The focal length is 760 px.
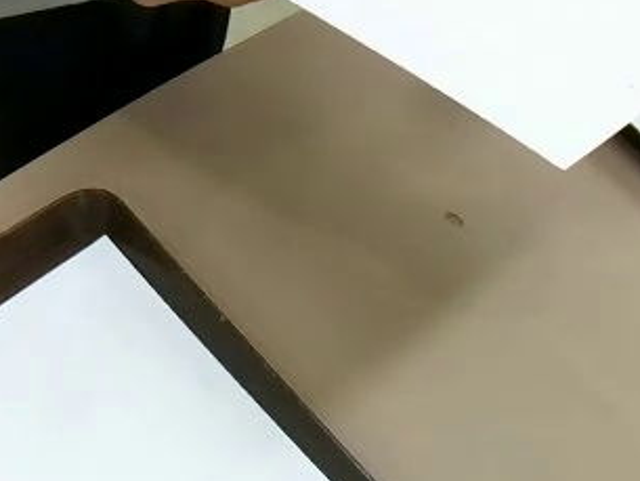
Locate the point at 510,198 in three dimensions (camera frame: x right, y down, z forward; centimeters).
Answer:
(16.0, -3.7, 62.4)

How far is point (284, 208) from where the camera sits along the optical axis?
0.57m

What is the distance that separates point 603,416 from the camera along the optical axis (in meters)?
0.54

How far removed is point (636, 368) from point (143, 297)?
386mm

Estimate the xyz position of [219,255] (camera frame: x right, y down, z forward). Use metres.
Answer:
(-0.071, 0.010, 0.535)

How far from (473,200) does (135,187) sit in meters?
0.27

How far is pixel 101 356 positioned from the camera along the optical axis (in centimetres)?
47.2

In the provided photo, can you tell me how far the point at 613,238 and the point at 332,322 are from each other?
275 mm

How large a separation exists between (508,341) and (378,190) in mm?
155

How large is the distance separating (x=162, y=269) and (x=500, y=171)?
304 mm

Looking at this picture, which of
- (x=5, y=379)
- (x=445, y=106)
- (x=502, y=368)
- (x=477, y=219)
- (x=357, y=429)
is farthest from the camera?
(x=445, y=106)

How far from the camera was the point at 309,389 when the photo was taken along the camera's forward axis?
1.639ft

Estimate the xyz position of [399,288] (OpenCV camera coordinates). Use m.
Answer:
(0.059, 0.035, 0.555)

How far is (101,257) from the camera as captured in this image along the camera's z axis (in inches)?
19.94

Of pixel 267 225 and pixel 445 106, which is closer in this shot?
pixel 267 225

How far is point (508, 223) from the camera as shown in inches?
24.03

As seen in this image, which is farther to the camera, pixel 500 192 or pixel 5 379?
pixel 500 192

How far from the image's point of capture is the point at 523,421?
1.716ft

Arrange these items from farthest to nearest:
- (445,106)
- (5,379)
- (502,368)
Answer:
(445,106)
(502,368)
(5,379)

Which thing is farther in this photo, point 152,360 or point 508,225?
point 508,225

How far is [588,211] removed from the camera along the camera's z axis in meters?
0.64

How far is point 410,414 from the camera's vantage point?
507 millimetres

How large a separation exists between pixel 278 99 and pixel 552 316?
0.28 metres
